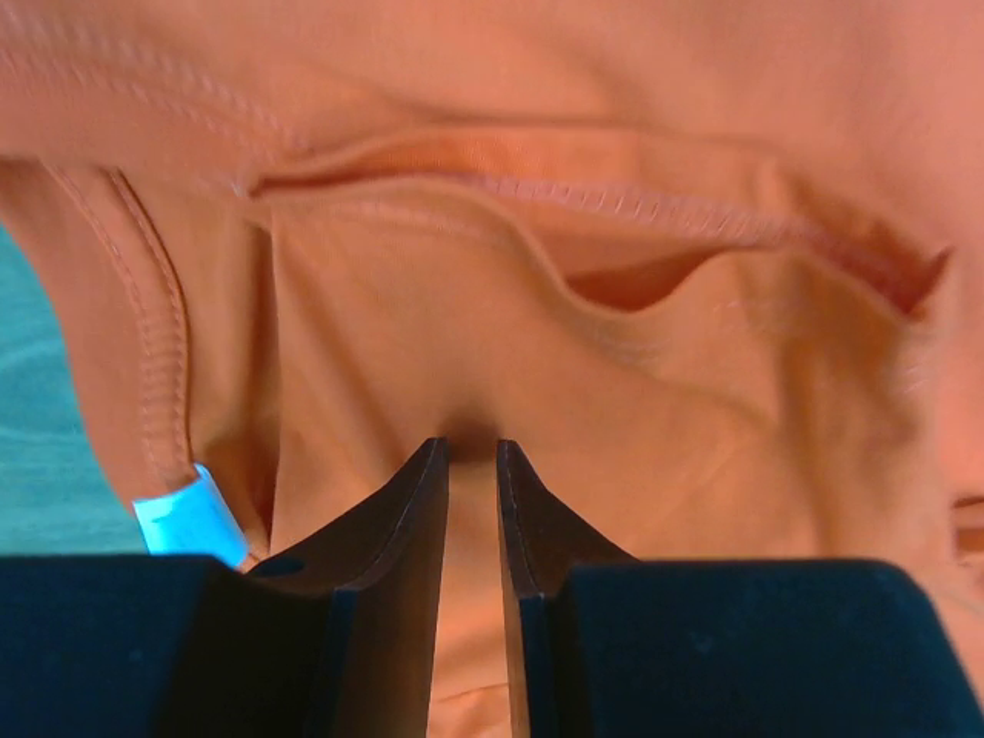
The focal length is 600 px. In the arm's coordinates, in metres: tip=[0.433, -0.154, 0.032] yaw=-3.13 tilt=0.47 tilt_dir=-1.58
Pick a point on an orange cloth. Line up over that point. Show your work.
Orange cloth: at (657, 242)
Going straight down, the gripper lands at: (471, 438)
Gap right in the image ≈ 0.042 m
Gap up in the image ≈ 0.052 m
Image right, in the arm's axes = (cos(yaw), sin(yaw)) = (cos(-3.13), sin(-3.13)) = (-1.000, -0.012)
Image up, in the arm's axes = (-sin(yaw), cos(yaw)) = (0.012, -1.000)
Move = gap right × image right + gap up × image up = 0.042 × (-1.000, -0.012) + 0.052 × (0.012, -1.000) = (-0.041, -0.053) m
Target = tip + move = (0.433, -0.154) + (-0.041, -0.053) = (0.392, -0.207) m
Distance to move = √((-0.041)² + (-0.053)²) = 0.067 m
Already lined up (within 0.02 m)? 0.067 ≥ 0.02, so no
